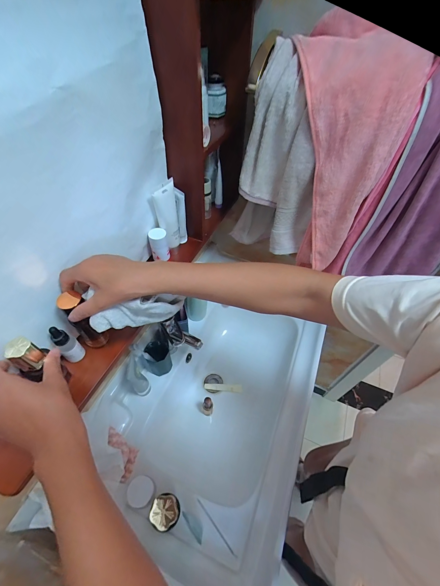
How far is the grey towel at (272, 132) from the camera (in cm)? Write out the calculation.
Edge pixels: (289, 38), (260, 240)
Actual size: about 42.5 cm
Size in pixels = sqrt((289 - 260)^2 + (240 - 38)^2) = 204 px
Focal length: about 250 px
Distance = focal length * actual size / size in pixels = 250 * 42.5 / 204 = 52.1 cm
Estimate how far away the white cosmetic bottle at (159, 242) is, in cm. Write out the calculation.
Edge pixels: (155, 227), (162, 261)
Actual size: about 7.2 cm
Size in pixels = sqrt((162 - 155)^2 + (261 - 227)^2) = 35 px
Distance = focal length * actual size / size in pixels = 250 * 7.2 / 35 = 51.4 cm
